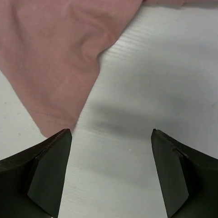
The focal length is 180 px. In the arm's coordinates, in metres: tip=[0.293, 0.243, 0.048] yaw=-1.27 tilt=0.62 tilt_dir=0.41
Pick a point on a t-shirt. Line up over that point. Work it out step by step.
T-shirt: at (44, 54)
Where the gripper would land: (114, 117)
Gap right in the image ≈ -0.069 m
Gap up in the image ≈ 0.067 m
Image right, in the arm's axes = (cos(yaw), sin(yaw)) = (cos(-1.27), sin(-1.27)) = (0.296, -0.955)
Image up, in the arm's axes = (-sin(yaw), cos(yaw)) = (0.955, 0.296)
Move = gap right × image right + gap up × image up = -0.069 × (0.296, -0.955) + 0.067 × (0.955, 0.296) = (0.044, 0.086) m
New position = tip + move = (0.293, 0.243) + (0.044, 0.086) = (0.337, 0.329) m
Distance to move = √(0.044² + 0.086²) = 0.097 m
Lined up already (within 0.02 m)? 0.097 ≥ 0.02, so no
